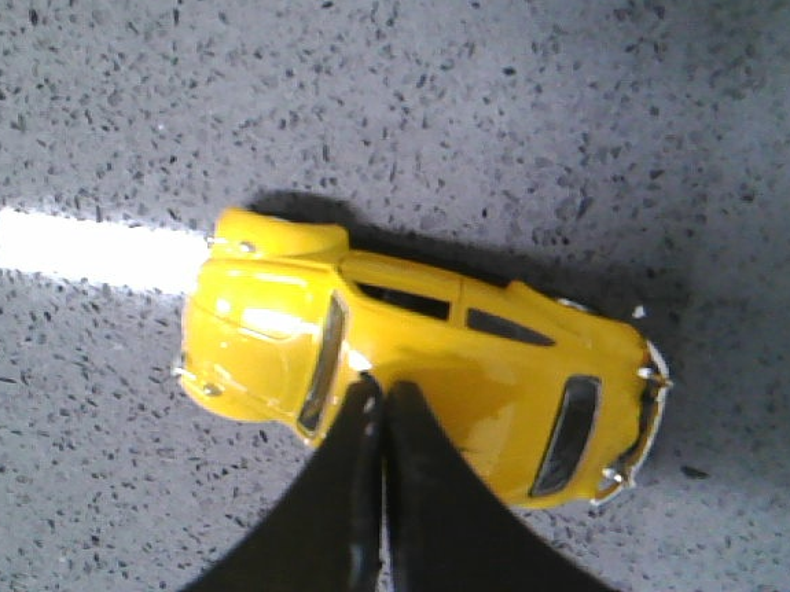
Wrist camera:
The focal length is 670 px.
gripper to the chrome bumpers at (654, 429): go left or go right? Answer in JSON. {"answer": "right"}
Is the chrome bumpers at (654, 429) beyond where the jaws end up after a 1cm advance along their pointing direction? Answer in JSON. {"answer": true}
